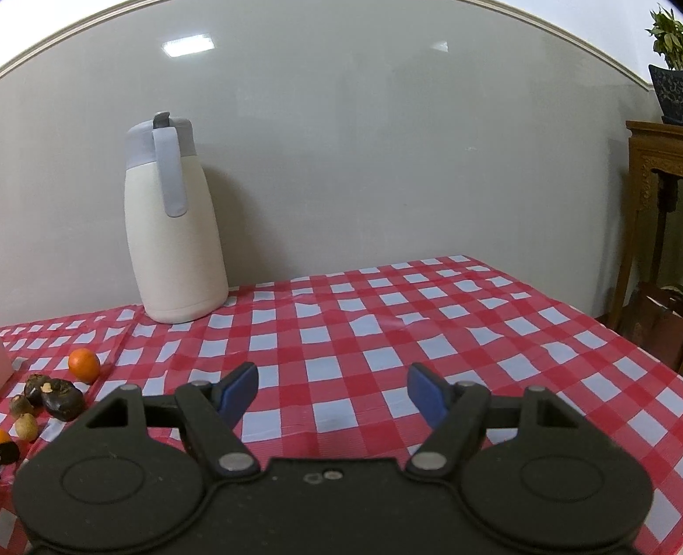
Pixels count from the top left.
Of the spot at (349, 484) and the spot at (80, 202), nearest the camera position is the spot at (349, 484).
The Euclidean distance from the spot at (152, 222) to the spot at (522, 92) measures 71.2cm.
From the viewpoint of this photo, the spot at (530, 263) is 65.2cm away.
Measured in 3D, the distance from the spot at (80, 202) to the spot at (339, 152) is 45.9cm.
